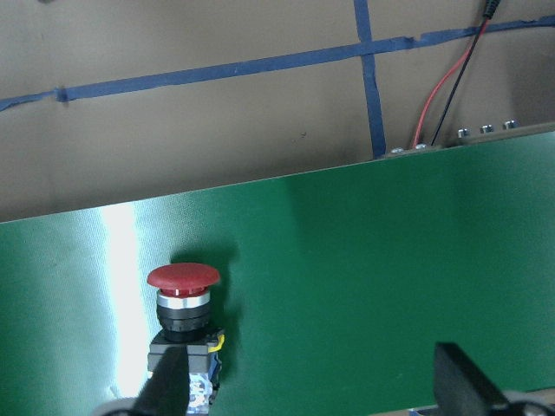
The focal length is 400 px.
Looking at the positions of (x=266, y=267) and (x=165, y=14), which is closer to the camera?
(x=266, y=267)

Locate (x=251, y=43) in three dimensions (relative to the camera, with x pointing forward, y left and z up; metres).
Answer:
(0.308, 0.022, 0.126)

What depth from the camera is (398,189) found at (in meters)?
0.238

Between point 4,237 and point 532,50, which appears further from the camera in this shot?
point 532,50

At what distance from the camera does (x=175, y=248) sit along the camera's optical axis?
0.245 meters

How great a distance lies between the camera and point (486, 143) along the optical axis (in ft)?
0.770

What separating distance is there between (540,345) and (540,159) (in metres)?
0.111

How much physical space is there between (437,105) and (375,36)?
70mm

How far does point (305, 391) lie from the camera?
245mm

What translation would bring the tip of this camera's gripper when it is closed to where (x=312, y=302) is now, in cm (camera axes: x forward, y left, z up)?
(8.5, -0.8, 0.1)

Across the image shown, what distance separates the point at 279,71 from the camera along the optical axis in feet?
1.011

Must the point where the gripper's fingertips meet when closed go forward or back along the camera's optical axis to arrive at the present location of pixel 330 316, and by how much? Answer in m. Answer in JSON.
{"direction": "forward", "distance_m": 0.084}

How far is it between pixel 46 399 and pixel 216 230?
151mm

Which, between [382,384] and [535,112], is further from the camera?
[535,112]

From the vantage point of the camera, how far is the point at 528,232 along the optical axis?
0.787 feet

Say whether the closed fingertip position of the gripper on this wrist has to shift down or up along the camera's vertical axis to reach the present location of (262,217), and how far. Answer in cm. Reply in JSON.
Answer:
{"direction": "up", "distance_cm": 5.2}

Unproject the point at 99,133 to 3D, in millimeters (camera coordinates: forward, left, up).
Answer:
(312, 139, 58)

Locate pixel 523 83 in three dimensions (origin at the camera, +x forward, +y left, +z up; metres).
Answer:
(0.304, -0.185, 0.094)

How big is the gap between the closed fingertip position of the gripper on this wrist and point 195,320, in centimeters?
9.2

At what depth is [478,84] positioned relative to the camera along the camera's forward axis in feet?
1.001

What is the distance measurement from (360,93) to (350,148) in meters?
0.043

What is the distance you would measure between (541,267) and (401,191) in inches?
3.81

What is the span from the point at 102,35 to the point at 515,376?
36.9 centimetres

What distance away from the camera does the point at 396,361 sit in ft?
0.798

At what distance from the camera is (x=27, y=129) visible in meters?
0.313
